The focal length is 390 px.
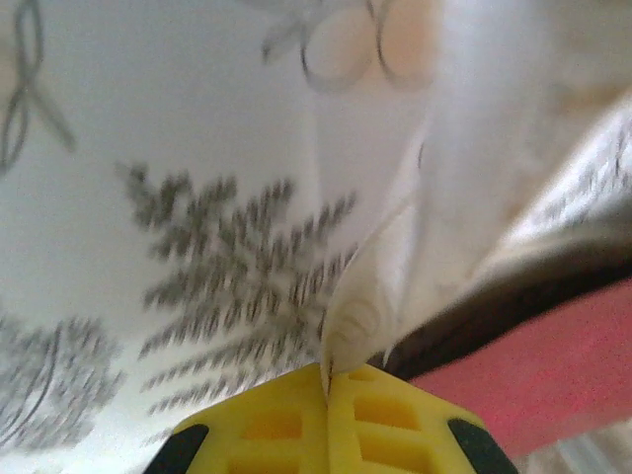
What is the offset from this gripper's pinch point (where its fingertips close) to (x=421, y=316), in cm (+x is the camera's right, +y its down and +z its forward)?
(2.4, -1.4, 0.4)

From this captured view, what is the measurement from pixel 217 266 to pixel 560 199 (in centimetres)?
7.8

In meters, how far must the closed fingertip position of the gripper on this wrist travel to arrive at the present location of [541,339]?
0.06

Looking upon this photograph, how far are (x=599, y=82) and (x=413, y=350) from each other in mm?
81

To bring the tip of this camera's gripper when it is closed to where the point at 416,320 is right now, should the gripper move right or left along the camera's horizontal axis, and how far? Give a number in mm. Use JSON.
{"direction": "right", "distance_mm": 23}

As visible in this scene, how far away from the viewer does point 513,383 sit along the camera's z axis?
111mm

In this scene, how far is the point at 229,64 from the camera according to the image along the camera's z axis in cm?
3.8

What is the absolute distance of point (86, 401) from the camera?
7.3cm

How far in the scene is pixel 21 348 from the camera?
56 millimetres

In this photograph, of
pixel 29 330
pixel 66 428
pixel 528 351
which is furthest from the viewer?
pixel 528 351

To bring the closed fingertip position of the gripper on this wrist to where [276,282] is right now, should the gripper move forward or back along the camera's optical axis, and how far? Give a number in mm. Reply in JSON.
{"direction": "back", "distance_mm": 24}

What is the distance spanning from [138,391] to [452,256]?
71 millimetres

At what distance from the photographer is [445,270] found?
8.6 centimetres

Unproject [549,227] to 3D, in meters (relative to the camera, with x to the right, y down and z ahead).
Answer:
(0.058, -0.003, 0.095)

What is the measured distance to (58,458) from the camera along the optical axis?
86 mm

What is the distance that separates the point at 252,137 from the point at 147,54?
14mm

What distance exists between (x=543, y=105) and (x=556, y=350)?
0.250 ft

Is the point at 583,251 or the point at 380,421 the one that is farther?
the point at 583,251

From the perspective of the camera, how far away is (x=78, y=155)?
0.04m

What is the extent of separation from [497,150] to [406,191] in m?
0.02

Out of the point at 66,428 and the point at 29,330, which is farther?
the point at 66,428

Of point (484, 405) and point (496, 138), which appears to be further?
point (484, 405)

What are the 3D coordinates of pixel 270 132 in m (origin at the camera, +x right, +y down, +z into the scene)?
(-0.006, -0.012, 0.046)

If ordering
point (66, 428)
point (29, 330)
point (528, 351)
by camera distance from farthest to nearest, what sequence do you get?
point (528, 351), point (66, 428), point (29, 330)

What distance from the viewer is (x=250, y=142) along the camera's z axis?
4.6 cm

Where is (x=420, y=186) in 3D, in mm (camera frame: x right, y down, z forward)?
(17, -9, 65)

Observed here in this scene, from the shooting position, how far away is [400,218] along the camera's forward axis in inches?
2.68
